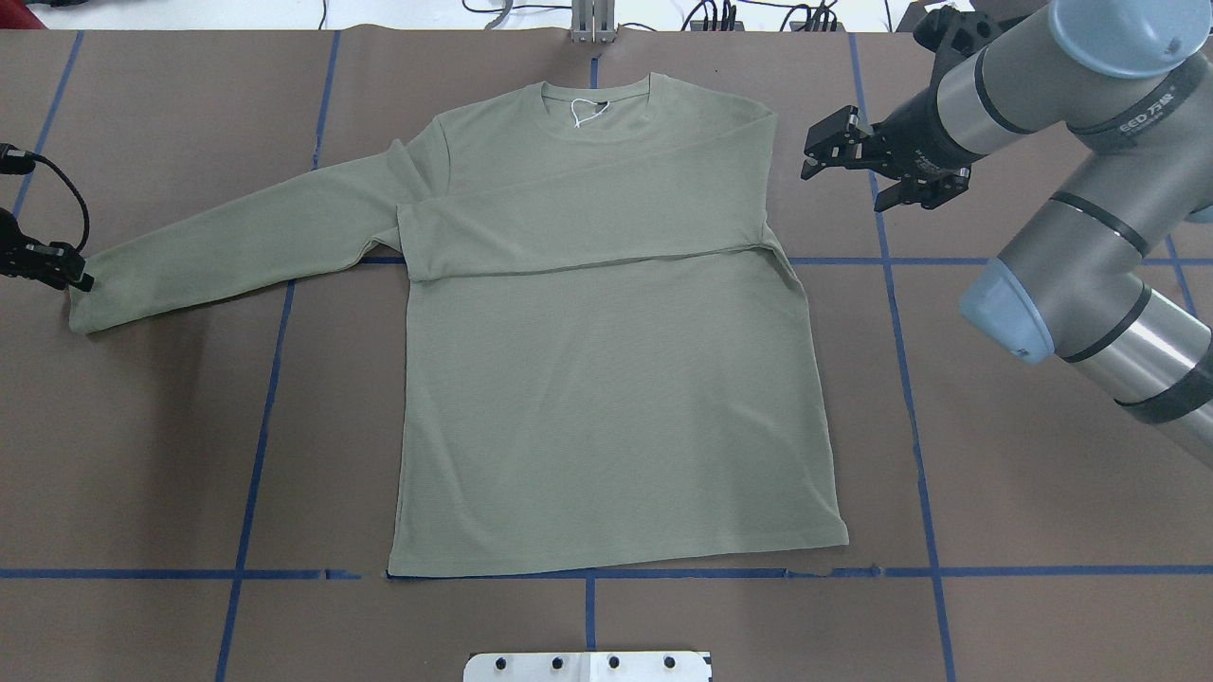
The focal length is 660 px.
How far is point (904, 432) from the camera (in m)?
0.82
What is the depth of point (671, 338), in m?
0.86
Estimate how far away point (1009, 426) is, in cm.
82.2
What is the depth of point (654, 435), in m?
0.81
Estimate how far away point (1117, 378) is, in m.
0.47
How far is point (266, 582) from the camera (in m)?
0.75
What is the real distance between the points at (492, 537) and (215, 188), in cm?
63.3
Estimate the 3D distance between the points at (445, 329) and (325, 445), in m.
0.20
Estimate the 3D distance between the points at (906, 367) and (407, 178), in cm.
71.8
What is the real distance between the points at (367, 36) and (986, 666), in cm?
118.2
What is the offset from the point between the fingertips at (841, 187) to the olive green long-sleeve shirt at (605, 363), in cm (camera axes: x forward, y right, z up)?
14.9, -25.2, -19.2
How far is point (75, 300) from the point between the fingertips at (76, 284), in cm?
3.2
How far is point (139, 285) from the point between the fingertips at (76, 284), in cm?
8.5
